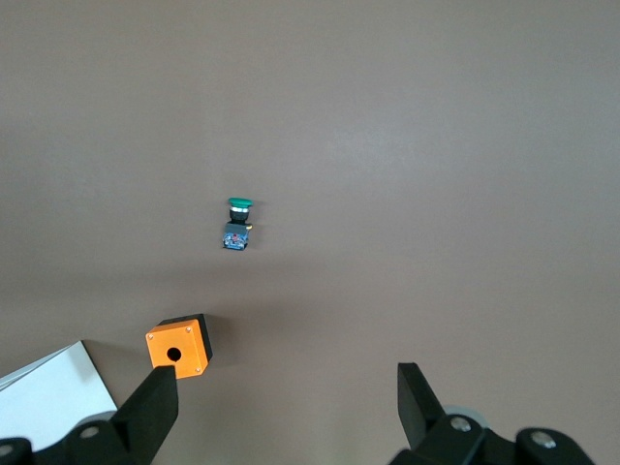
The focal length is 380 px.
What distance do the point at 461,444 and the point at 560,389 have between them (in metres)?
0.694

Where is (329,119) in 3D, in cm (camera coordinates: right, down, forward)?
(2.8, -17.9, 58.5)

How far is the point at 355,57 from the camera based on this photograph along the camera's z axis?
575mm

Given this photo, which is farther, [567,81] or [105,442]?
[567,81]

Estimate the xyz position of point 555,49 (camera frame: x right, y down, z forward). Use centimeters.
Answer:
(37.6, -28.4, 57.3)

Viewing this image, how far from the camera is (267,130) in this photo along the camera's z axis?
58.7 centimetres

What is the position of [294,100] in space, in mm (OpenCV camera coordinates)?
(-27, -208, 582)

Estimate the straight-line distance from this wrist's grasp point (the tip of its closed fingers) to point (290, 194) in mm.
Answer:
452

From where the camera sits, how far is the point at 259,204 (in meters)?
0.600

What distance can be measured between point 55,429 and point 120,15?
603mm

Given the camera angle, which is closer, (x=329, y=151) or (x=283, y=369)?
(x=329, y=151)

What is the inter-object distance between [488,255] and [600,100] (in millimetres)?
295

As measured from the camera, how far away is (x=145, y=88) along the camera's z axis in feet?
1.903

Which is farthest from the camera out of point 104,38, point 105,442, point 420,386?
point 104,38

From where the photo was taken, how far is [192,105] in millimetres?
583

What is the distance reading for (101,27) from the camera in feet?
1.869

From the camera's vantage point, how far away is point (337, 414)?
63.7 cm

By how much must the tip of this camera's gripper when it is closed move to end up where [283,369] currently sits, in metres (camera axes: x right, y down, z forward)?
(-0.038, 0.168, 0.465)

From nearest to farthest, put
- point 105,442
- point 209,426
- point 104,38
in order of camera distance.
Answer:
point 105,442 < point 104,38 < point 209,426

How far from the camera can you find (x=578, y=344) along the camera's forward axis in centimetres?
62.5

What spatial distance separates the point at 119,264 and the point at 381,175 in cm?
44.8

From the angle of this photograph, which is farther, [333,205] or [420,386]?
[333,205]

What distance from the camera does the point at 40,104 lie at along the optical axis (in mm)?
582

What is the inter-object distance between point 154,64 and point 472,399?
0.754 m

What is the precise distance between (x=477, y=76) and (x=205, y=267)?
0.525 meters

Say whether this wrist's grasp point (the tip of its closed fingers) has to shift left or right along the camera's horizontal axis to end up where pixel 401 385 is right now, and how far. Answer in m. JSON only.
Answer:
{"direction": "right", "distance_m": 0.045}

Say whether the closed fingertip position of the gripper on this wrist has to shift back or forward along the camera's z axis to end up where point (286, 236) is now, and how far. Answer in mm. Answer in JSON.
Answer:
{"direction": "forward", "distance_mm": 442}
